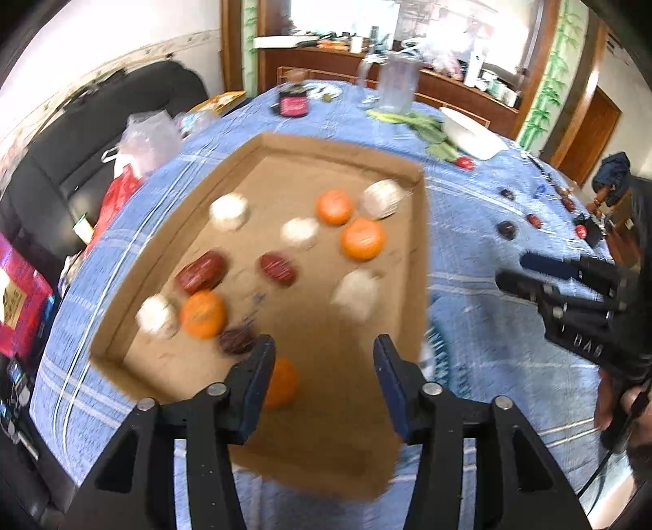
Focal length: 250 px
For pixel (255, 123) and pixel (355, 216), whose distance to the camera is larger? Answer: Pixel (255, 123).
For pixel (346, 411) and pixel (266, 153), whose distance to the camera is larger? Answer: Pixel (266, 153).
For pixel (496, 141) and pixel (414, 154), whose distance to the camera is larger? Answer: Pixel (496, 141).
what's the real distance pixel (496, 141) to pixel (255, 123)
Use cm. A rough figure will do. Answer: 47 centimeters.
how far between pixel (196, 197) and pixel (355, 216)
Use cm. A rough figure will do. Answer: 16 centimeters.
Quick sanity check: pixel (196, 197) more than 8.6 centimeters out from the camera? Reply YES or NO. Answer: YES.
